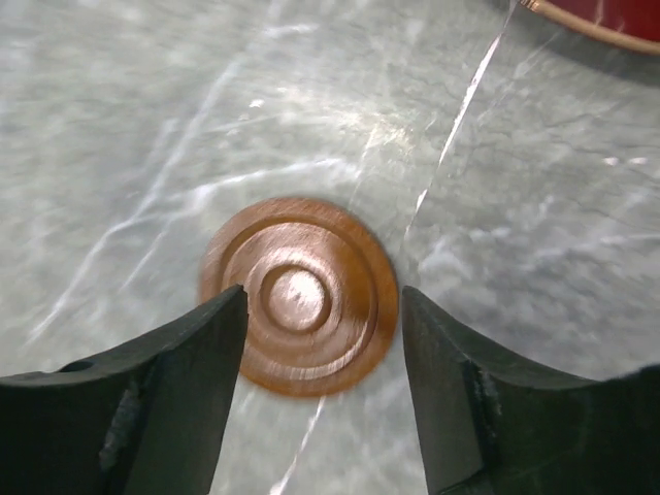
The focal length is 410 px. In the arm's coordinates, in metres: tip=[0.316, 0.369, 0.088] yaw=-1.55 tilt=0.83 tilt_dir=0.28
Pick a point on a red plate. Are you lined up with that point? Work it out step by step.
Red plate: at (622, 23)
Going straight down, the gripper lands at: (358, 273)
Error right in the image ≈ 0.109 m
Error up in the image ≈ 0.106 m
Image right, in the arm's axes = (cos(yaw), sin(yaw)) = (cos(-1.55), sin(-1.55)) = (0.021, -1.000)
Image up, in the arm's axes = (-sin(yaw), cos(yaw)) = (1.000, 0.021)
Move = error right * image right + error up * image up = 0.109 * (0.021, -1.000) + 0.106 * (1.000, 0.021) = (0.108, -0.107) m
Target = tip + move = (0.316, 0.369) + (0.108, -0.107) = (0.424, 0.262) m
Length of the move = sqrt(0.108^2 + (-0.107)^2) = 0.152 m
Lined up (within 0.02 m)? 0.152 >= 0.02, so no
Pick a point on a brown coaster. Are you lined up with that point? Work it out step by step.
Brown coaster: at (315, 273)
Going straight down, the gripper lands at: (358, 273)
Error right in the image ≈ -0.023 m
Error up in the image ≈ -0.002 m
Image right, in the arm's axes = (cos(yaw), sin(yaw)) = (cos(-1.55), sin(-1.55)) = (0.021, -1.000)
Image up, in the arm's axes = (-sin(yaw), cos(yaw)) = (1.000, 0.021)
Move = error right * image right + error up * image up = -0.023 * (0.021, -1.000) + (-0.002) * (1.000, 0.021) = (-0.002, 0.023) m
Target = tip + move = (0.316, 0.369) + (-0.002, 0.023) = (0.314, 0.392) m
Length of the move = sqrt((-0.002)^2 + 0.023^2) = 0.023 m
Lined up (within 0.02 m)? 0.023 >= 0.02, so no
